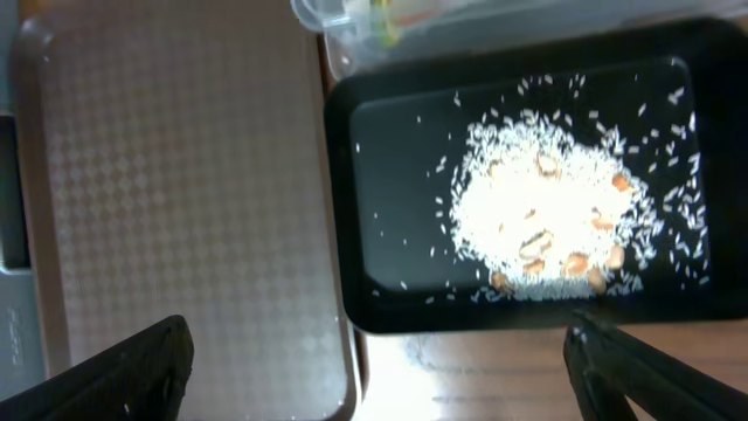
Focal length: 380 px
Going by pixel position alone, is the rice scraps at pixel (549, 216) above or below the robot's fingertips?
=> above
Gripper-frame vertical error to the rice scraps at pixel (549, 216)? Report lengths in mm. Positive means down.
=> 50
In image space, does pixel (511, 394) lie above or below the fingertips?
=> below
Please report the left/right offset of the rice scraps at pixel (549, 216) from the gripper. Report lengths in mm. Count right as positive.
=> 131
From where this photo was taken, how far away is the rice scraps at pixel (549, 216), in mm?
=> 278
